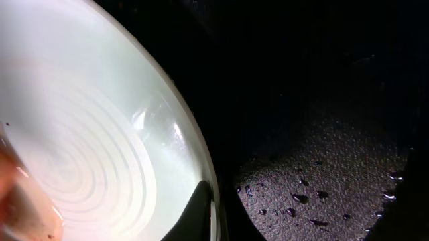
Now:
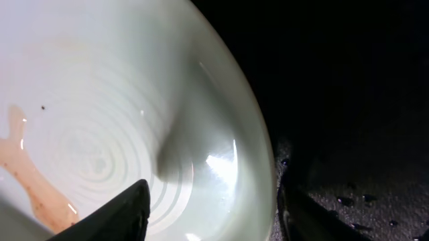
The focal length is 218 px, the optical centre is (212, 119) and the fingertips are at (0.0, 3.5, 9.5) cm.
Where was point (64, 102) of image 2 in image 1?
[27, 117]
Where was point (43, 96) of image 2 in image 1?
[7, 113]
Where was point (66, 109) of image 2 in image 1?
[31, 124]
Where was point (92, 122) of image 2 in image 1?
[57, 135]
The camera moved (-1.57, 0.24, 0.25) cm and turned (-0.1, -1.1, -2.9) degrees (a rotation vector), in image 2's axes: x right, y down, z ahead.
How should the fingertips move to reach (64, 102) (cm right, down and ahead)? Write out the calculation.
Match in image 1: (27, 117)
Lens distortion: small
With the camera's turn undone = (27, 117) rotated by (0.1, 1.1, 2.9) degrees = (34, 108)
Parallax in x = 34 - 64 = -30 px
Pixels from centre = 34 - 212 = -178 px
Depth = (focal length * move right - pixels from centre * move ahead) / parallax = (218 * (-1.57) - (-178) * 0.25) / (-30) = (-342.26 - (-44.5)) / (-30) = -297.76 / (-30) = 9.9 cm
Right of the camera = (x - centre x) * depth / focal length = (64 - 212) * 9.9 / 218 = -6.7 cm
Down from the camera = (y - centre y) * depth / focal length = (102 - 119) * 9.9 / 218 = -0.8 cm
From the fingertips = (right, down, depth) - fingertips = (-6.7, -0.8, 9.9) - (0.0, 3.5, 9.5) = (-6.7, -4.3, 0.4) cm
Would closing now pinch that exact spot? no
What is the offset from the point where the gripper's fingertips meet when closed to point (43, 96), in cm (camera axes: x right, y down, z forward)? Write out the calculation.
Match in image 1: (7, 113)
Lens distortion: small
With the camera's turn undone = (7, 113) rotated by (0.1, 1.1, 2.9) degrees = (15, 103)
Parallax in x = 15 - 43 = -28 px
Pixels from centre = 15 - 212 = -197 px
Depth = (focal length * move right - pixels from centre * move ahead) / parallax = (218 * (-1.57) - (-197) * 0.25) / (-28) = (-342.26 - (-49.25)) / (-28) = -293.01 / (-28) = 10.5 cm
Right of the camera: about -8.3 cm
Down from the camera: about -1.1 cm
From the fingertips = (right, down, depth) - fingertips = (-8.3, -1.1, 10.5) - (0.0, 3.5, 9.5) = (-8.3, -4.6, 1.0) cm
Would closing now pinch that exact spot? no
